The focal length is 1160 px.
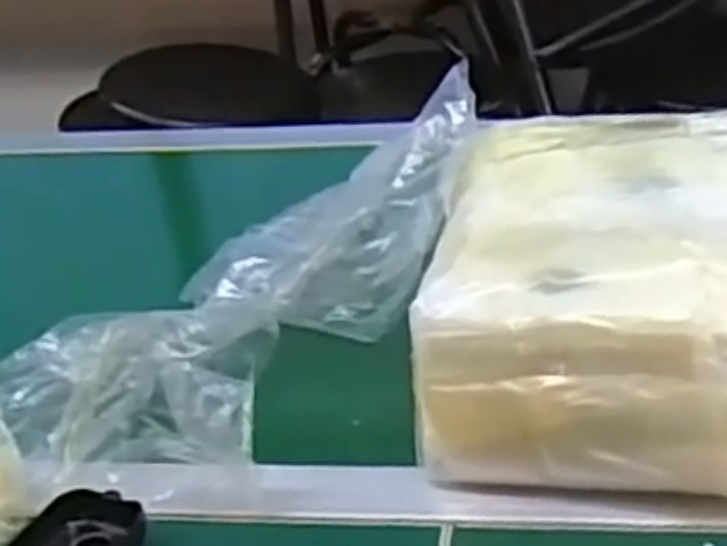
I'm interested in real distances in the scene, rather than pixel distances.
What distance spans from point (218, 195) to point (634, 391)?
188.4 cm

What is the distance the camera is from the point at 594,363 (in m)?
0.525

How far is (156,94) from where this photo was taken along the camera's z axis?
5.627 feet

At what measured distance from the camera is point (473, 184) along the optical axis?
2.115 ft

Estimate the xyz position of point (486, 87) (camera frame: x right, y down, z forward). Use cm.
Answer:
(16.7, -25.2, 156.5)

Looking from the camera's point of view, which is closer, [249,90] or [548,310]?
[548,310]

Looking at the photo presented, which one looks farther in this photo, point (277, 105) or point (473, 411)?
point (277, 105)

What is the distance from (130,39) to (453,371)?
6.805 feet

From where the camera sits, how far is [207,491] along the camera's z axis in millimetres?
616

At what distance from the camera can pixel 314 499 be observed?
632 mm

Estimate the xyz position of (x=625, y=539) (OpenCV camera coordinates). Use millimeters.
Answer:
(130, 132, 561)

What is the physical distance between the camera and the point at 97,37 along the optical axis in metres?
2.463

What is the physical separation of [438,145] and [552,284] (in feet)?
0.571

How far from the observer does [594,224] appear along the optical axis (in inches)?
22.21

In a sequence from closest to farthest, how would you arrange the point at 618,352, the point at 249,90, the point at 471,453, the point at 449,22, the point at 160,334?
the point at 618,352, the point at 471,453, the point at 160,334, the point at 449,22, the point at 249,90

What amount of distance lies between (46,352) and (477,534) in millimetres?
254

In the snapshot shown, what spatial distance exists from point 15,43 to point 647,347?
2.127 meters

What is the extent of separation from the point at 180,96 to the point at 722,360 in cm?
133.4

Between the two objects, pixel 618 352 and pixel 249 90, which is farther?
pixel 249 90

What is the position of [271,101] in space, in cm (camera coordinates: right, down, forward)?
(-13.6, -25.8, 176.9)

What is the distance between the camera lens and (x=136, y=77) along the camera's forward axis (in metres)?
1.700

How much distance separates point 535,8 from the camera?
1702mm

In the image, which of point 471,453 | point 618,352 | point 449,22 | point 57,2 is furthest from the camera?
point 57,2
